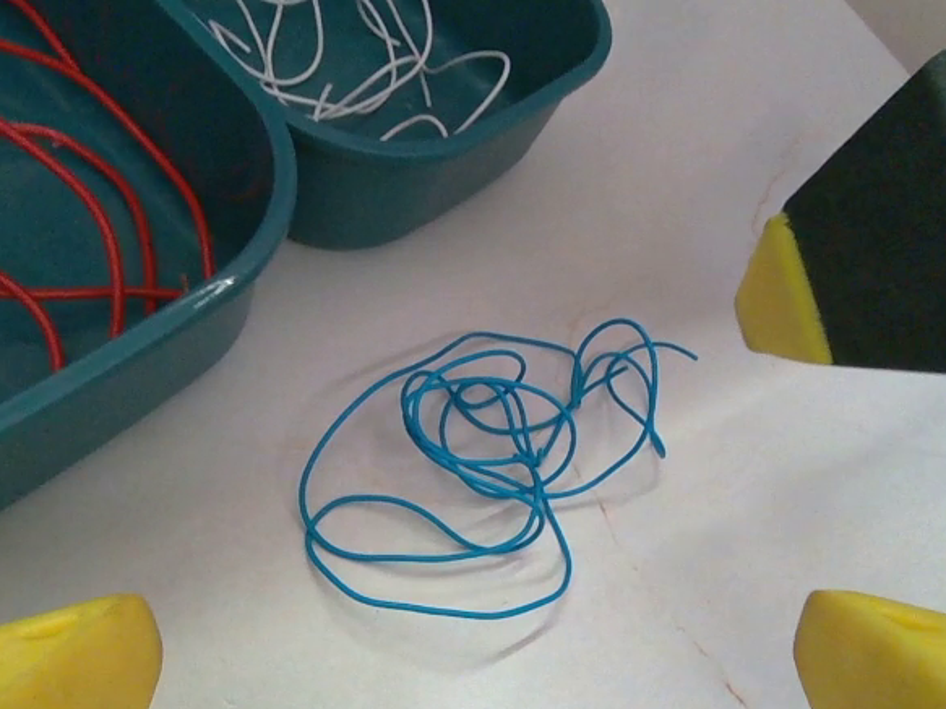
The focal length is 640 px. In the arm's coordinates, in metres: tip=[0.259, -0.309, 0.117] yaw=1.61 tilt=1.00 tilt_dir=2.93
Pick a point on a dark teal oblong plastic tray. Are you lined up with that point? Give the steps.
Dark teal oblong plastic tray: at (12, 214)
Where the gripper would land if lowered vertically: (347, 681)
Offset right in the image ≈ -0.118 m
Offset up in the image ≈ 0.129 m
Image right, in the arm's axes = (cos(yaw), sin(yaw)) = (cos(1.61), sin(1.61)) = (-0.039, 0.999)
Image up, in the arm's axes = (-sin(yaw), cos(yaw)) = (-0.999, -0.039)
Move = offset right × image right + offset up × image up = -0.118 × (-0.039, 0.999) + 0.129 × (-0.999, -0.039) = (-0.124, -0.123) m
New position = tip + move = (0.259, -0.309) + (-0.124, -0.123) = (0.135, -0.432) m
Length of the move = √((-0.124)² + (-0.123)²) = 0.175 m
Lined up (within 0.02 m)? 0.175 ≥ 0.02, so no
